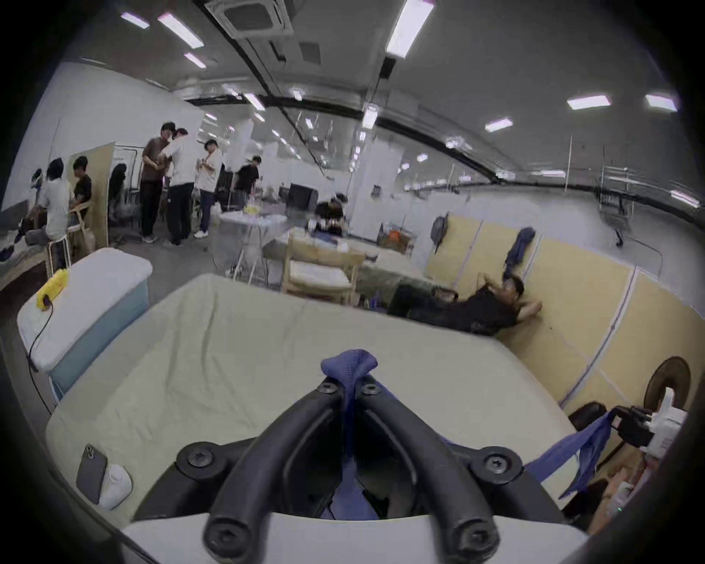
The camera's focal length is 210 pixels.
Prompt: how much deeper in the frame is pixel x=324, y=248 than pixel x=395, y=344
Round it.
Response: 0.3 metres, approximately.

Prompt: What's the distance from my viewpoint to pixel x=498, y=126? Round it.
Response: 4.3 metres or so.

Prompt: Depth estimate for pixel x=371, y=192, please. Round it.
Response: It's 6.3 metres away.

